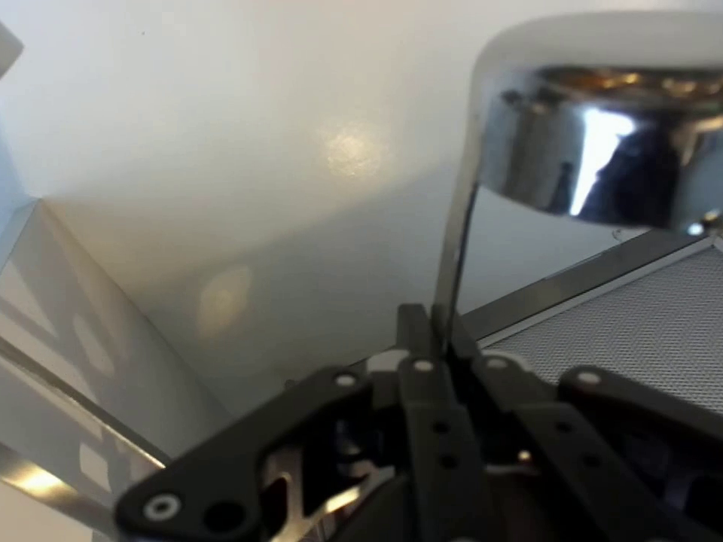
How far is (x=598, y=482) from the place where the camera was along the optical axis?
84 mm

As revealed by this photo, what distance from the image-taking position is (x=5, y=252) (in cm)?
29.7

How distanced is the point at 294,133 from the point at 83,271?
0.549ft

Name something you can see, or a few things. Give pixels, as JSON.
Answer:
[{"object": "silver ladle", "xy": [460, 233]}]

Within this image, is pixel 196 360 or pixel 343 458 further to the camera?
pixel 196 360

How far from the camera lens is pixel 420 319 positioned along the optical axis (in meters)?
0.155

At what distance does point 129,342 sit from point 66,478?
12.8cm

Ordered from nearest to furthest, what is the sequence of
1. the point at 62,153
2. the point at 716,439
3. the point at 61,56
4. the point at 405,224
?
the point at 716,439 < the point at 61,56 < the point at 62,153 < the point at 405,224

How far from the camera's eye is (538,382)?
0.124 metres

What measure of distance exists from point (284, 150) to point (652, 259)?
0.306 metres

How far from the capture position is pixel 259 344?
1.479ft

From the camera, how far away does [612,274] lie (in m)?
0.461

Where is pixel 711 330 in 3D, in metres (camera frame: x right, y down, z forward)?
(0.242, 0.041, 0.402)

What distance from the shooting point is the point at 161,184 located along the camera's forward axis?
14.10 inches

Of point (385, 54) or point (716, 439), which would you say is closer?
point (716, 439)

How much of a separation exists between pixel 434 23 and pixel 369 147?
0.085 meters

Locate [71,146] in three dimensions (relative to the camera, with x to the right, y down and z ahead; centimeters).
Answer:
(-18.0, -7.7, 33.1)

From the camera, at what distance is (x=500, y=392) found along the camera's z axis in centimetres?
11.6
